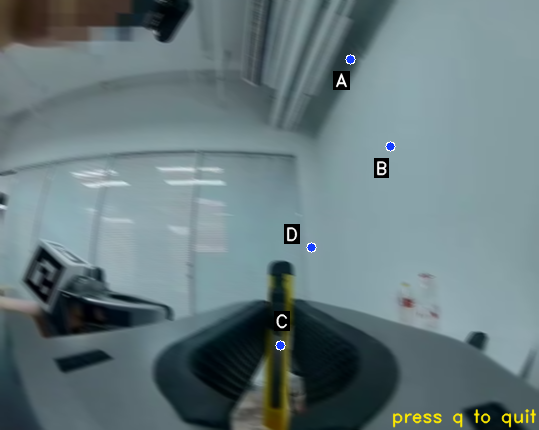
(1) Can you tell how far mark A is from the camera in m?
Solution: Along the camera's viewing axis, mark A is 1.31m out.
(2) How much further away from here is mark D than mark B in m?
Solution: In this image, mark D is behind mark B by roughly 0.87m.
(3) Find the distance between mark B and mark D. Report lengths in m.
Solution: Straight-line distance, mark B to mark D: 1.21m.
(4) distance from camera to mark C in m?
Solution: Looking through the camera, mark C is about 0.09m away.
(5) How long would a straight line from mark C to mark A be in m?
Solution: A straight line from mark C to mark A would be 2.10m long.
